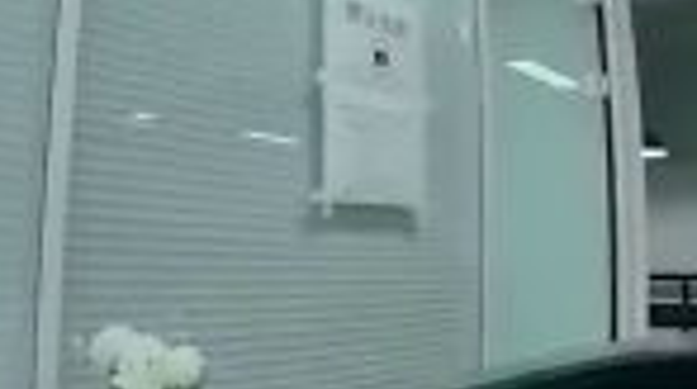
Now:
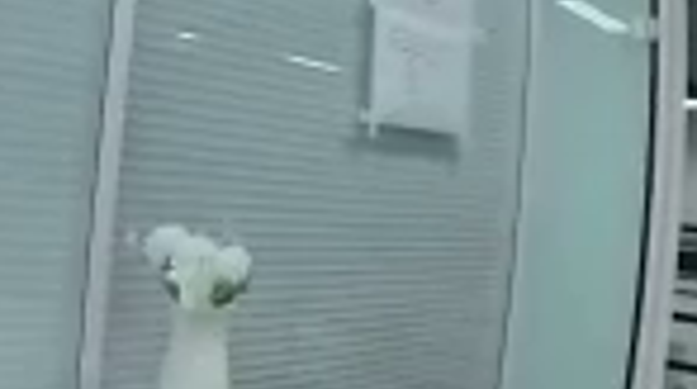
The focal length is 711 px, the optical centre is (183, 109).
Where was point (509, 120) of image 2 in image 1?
[466, 190]
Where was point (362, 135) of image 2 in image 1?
[317, 214]
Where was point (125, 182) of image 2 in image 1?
[74, 272]
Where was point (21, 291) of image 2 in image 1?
out of view
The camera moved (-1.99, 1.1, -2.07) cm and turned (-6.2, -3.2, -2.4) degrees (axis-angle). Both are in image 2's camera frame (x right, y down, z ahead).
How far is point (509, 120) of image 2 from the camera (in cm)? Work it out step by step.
Same point in image 1: (466, 190)
Lens distortion: too large to triangulate
Depth by eye: about 156.7 cm
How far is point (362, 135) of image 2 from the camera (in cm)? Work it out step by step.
Same point in image 1: (317, 214)
Lens distortion: small
With the camera's turn undone = (317, 214) rotated by (6.2, 3.2, 2.4) degrees = (354, 143)
Shift in x = 354 - 362 = -8 px, too small to triangulate
Depth by eye: about 129.2 cm
